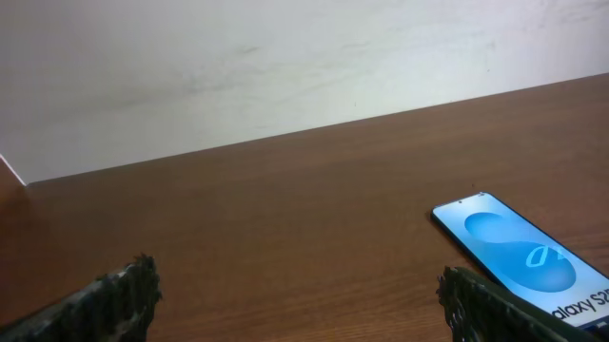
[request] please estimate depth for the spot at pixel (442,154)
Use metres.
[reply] roughly 0.464 metres
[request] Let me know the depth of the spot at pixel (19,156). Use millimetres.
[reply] roughly 611 millimetres
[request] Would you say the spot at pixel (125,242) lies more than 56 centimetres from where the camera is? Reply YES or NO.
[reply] NO
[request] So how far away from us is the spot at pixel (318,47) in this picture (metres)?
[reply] roughly 0.554 metres
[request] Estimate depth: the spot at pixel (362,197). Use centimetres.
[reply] roughly 40.9 centimetres
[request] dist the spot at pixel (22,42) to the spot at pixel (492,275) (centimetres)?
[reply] roughly 75.2 centimetres
